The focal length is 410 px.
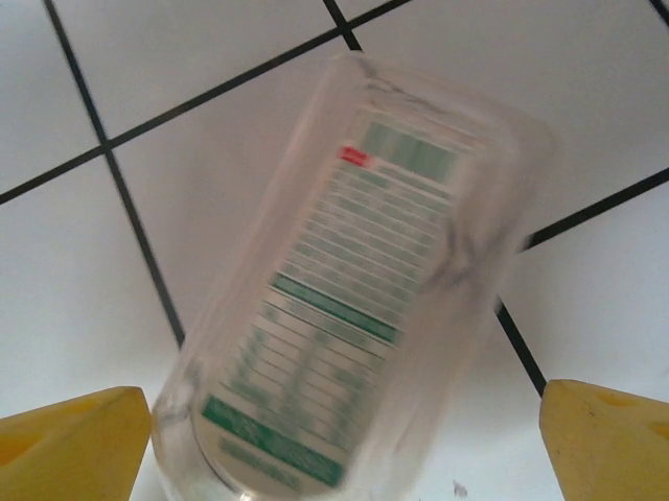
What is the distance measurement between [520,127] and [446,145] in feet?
0.084

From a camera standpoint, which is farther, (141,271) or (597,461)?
(141,271)

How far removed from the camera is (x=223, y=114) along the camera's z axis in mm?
152

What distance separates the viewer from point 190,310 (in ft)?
0.465

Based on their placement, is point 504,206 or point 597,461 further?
point 504,206

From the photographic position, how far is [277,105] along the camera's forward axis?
0.151m

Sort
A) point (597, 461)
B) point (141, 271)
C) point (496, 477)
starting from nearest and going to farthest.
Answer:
1. point (597, 461)
2. point (496, 477)
3. point (141, 271)

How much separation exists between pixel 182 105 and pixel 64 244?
0.067 metres

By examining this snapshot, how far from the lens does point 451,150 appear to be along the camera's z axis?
0.142m

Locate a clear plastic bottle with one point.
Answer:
(355,314)

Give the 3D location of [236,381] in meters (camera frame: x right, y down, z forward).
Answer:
(-0.032, 0.042, 0.137)

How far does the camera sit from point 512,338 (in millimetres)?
130

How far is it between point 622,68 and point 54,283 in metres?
0.214

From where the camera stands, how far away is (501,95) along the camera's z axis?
0.143 metres

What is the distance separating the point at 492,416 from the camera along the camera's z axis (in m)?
0.127

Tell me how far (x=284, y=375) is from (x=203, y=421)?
0.102 feet

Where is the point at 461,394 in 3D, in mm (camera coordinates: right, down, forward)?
(40, 44, 129)

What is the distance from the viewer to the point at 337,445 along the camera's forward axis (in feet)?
0.428
